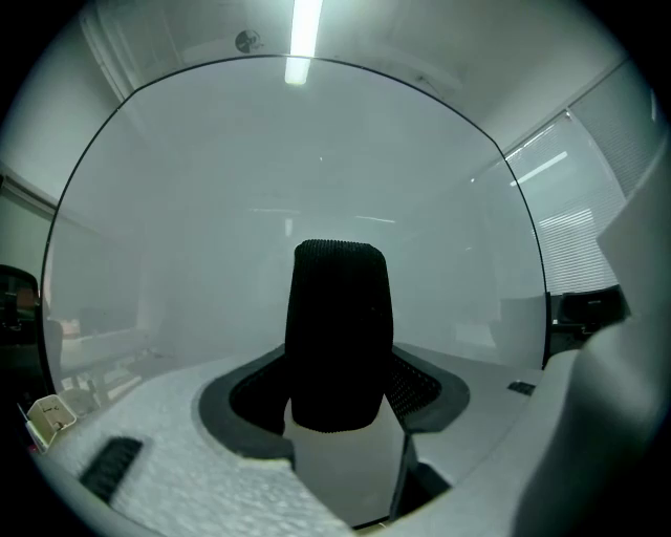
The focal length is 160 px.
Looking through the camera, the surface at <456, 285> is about 133 millimeters away.
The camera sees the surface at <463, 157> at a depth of 194 millimeters.
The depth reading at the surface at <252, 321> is 86 millimeters.
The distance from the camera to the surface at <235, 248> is 90 millimeters.
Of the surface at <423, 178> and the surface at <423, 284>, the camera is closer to the surface at <423, 284>.
